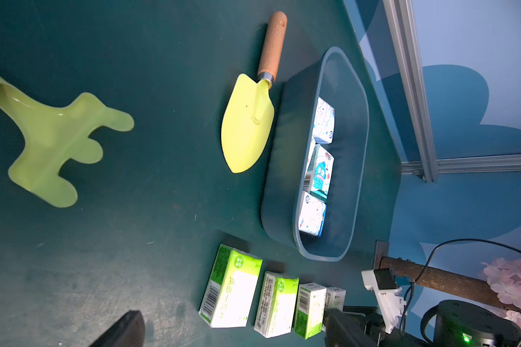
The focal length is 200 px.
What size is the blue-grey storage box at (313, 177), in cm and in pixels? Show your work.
Actual size ≈ 23.3 cm
Opposite edges: (301, 253), (336, 47)
Apparent size = sqrt((336 - 301)^2 + (253 - 47)^2) = 209 px
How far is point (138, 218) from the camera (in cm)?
17.3
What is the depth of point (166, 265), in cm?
19.1
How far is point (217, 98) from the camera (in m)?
0.216
